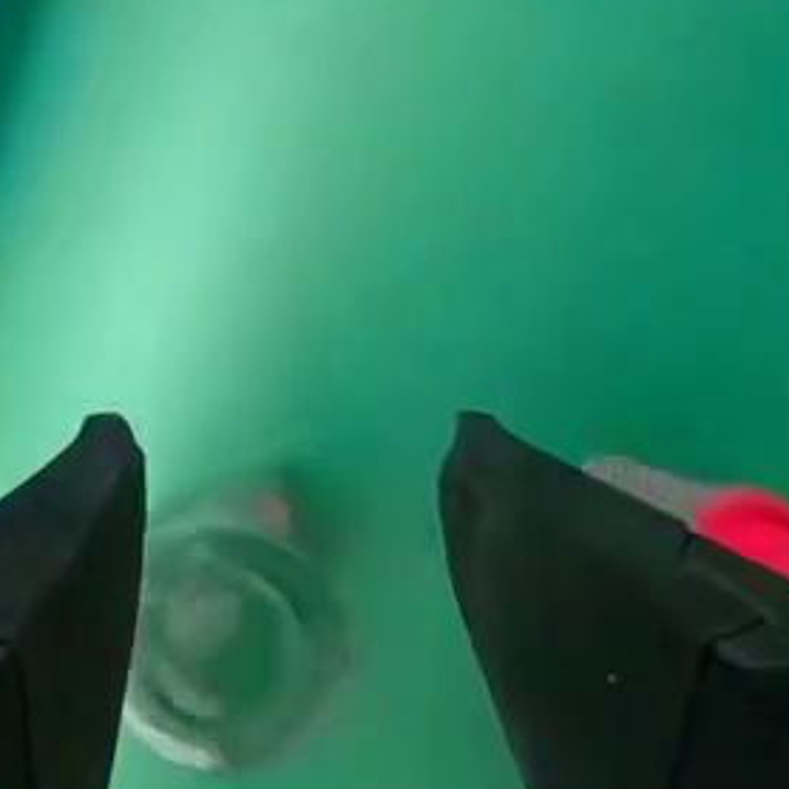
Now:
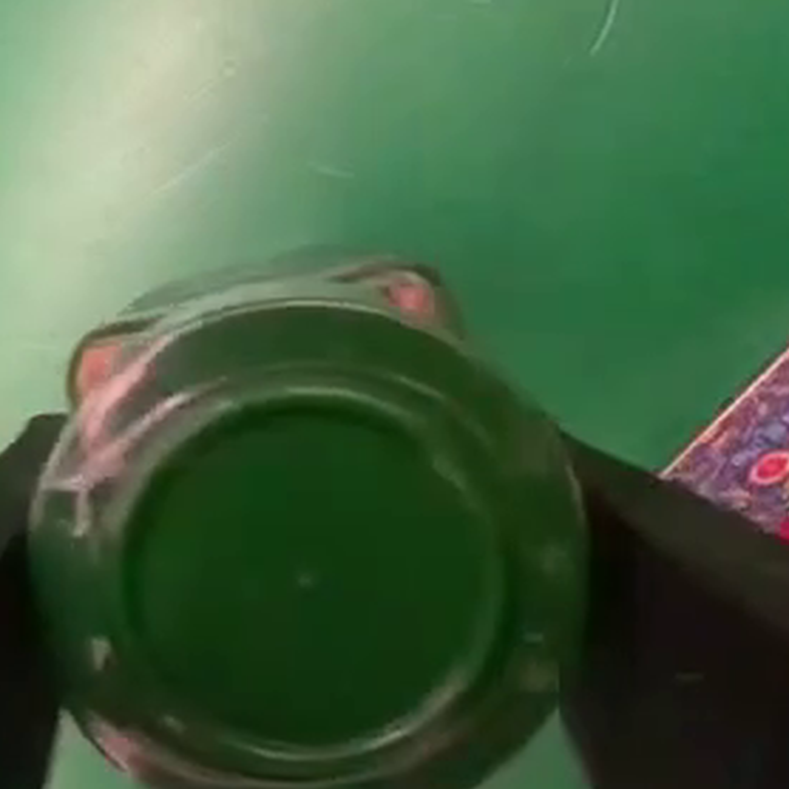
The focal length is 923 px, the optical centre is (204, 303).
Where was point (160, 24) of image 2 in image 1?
[148, 317]
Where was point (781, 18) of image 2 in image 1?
[540, 276]
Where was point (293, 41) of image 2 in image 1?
[233, 320]
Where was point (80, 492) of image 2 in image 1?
moved
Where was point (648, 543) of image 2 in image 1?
on the gripper
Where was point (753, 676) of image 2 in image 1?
on the gripper
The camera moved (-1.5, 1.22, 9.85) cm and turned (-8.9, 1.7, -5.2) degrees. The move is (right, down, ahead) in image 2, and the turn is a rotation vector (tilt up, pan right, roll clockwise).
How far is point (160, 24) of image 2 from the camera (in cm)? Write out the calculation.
In image 1: (148, 317)
Lens distortion: small
With the camera's turn undone = (148, 317) rotated by (8.9, -1.7, 5.2) degrees = (125, 166)
Disparity in y = 166 − 24 = 142 px
Pixels from centre = 166 − 303 = -137 px
Depth = (focal length × move down − pixels from centre × move ahead) ÷ disparity = (923 × 1.22 − (-137) × 9.85) ÷ 142 = (1126.06 − (-1349.45)) ÷ 142 = 2475.51 ÷ 142 = 17.4 cm
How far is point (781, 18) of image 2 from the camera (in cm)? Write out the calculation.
In image 1: (540, 276)
Lens distortion: too large to triangulate
Depth by eye ≈ 17.0 cm
